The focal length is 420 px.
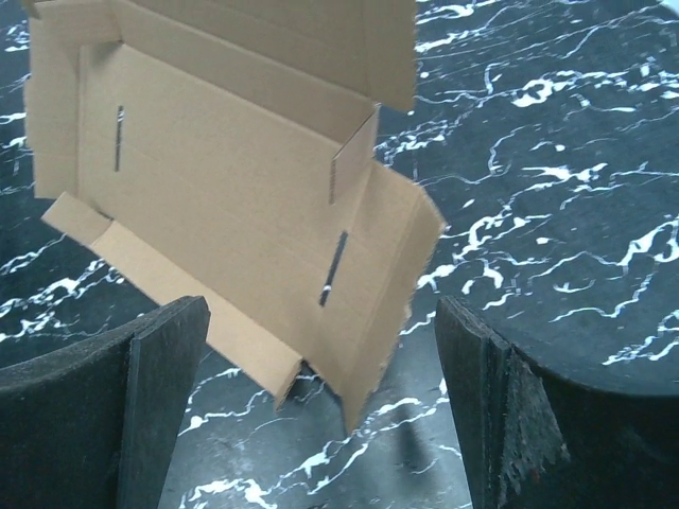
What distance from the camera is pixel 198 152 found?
0.854 ft

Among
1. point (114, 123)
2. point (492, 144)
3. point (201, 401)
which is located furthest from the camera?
point (492, 144)

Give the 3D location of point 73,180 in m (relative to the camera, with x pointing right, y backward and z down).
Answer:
(-0.210, -0.326, -0.061)

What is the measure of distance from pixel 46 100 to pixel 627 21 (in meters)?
0.506

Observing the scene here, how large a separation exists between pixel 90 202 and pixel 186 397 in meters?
0.272

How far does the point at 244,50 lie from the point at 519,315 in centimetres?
23.2

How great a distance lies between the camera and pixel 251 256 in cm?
26.0

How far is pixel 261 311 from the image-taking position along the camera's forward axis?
0.879 feet

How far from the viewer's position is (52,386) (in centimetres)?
7.0

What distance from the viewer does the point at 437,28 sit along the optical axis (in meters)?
0.410

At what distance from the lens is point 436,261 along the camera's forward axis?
0.300 metres

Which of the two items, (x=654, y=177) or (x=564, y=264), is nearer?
(x=564, y=264)

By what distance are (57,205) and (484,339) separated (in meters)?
0.318

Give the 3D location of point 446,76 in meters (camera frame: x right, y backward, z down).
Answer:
(0.097, -0.380, -0.166)

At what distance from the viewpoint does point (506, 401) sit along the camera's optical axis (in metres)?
0.089

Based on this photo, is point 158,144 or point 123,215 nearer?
point 158,144

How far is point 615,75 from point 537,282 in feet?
0.738

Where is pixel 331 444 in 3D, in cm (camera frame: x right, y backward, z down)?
(-0.5, -25.2, 11.3)

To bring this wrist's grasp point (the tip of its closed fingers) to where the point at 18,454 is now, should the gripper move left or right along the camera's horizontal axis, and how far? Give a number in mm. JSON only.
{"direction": "left", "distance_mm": 39}

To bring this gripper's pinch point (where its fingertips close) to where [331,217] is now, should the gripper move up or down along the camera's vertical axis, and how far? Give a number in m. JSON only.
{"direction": "up", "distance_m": 0.038}

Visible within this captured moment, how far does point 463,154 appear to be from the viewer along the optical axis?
0.341m

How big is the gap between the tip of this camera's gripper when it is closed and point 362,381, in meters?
0.080

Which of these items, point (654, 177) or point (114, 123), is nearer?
point (114, 123)

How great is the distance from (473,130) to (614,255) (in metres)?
0.145

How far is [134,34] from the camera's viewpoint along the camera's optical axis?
255 millimetres

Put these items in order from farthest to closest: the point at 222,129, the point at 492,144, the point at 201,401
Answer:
the point at 492,144 → the point at 201,401 → the point at 222,129

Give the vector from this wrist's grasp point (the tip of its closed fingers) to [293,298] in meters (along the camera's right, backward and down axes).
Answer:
(-0.020, -0.101, 0.007)
